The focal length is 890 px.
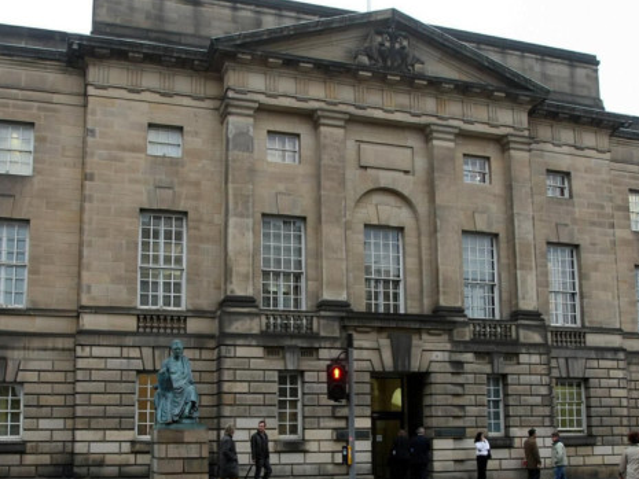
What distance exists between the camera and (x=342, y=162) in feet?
94.1

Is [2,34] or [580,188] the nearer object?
[2,34]

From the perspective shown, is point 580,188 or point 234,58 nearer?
point 234,58

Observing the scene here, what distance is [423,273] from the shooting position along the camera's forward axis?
29.3m

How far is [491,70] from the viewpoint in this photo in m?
31.0

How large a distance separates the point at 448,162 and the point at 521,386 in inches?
310

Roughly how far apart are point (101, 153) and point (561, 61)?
722 inches

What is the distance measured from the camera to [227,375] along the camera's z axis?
84.4 ft

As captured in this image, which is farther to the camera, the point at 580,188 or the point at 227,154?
the point at 580,188

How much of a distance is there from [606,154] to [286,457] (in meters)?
17.1

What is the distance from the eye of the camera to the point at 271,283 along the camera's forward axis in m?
27.6

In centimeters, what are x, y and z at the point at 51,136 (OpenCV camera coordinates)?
(-823, -316, 2719)

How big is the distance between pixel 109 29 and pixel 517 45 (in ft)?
50.2

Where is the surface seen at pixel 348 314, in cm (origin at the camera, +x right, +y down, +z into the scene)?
(89, 233, 2727)

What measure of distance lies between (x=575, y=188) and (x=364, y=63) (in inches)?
371

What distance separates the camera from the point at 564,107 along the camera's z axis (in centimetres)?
3267

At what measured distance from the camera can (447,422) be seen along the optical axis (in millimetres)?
27819

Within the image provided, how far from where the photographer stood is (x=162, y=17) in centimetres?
2861

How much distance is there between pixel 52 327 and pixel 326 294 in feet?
27.0

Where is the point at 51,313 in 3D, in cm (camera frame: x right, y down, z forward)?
(-793, 220, 2617)

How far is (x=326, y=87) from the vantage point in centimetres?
2899
